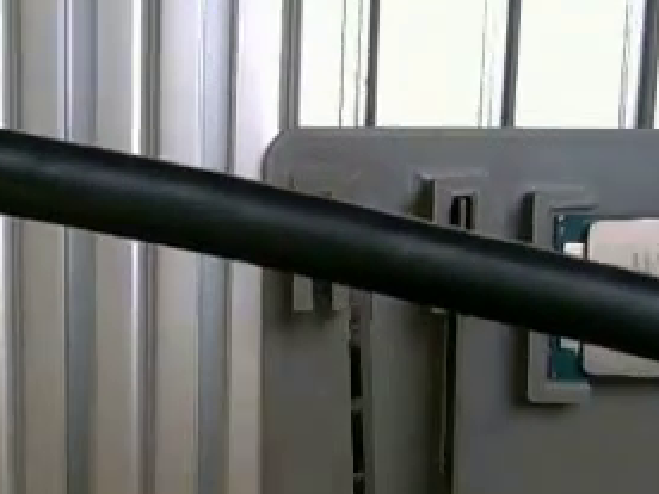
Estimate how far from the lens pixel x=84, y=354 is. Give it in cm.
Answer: 27.6 centimeters
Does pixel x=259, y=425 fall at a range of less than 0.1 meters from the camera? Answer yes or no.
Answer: No
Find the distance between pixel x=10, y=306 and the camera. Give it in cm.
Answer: 27.5 centimeters
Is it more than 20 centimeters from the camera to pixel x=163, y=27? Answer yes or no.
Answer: Yes
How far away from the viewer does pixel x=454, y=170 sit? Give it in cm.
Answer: 26.9 centimeters
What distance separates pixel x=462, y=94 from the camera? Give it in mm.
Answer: 276 millimeters
